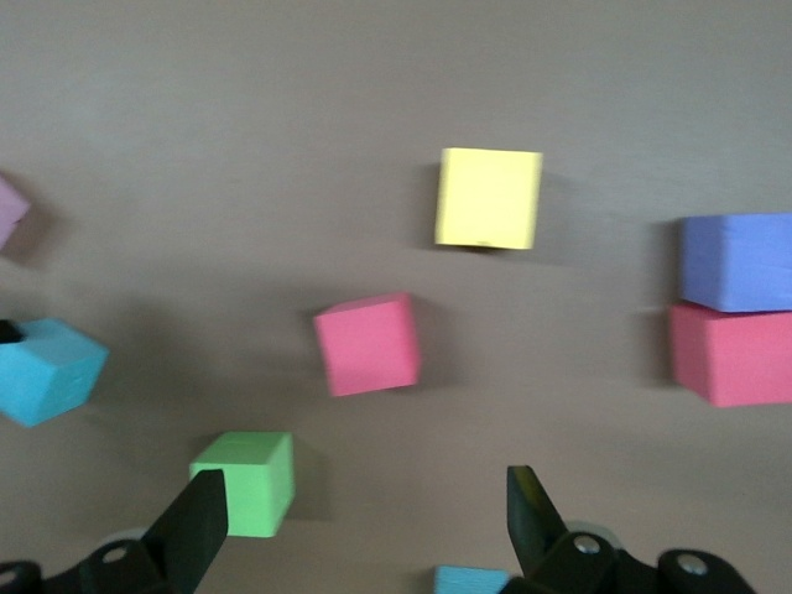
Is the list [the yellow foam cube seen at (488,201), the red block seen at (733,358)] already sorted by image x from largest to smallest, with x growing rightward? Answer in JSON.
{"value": "no"}
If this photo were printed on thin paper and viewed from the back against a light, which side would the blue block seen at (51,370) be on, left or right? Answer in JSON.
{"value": "right"}
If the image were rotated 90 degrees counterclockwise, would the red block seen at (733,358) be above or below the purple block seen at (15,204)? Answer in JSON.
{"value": "above"}
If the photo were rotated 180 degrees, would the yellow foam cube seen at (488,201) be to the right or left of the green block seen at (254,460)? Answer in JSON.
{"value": "left"}
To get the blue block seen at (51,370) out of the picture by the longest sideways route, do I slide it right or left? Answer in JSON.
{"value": "right"}
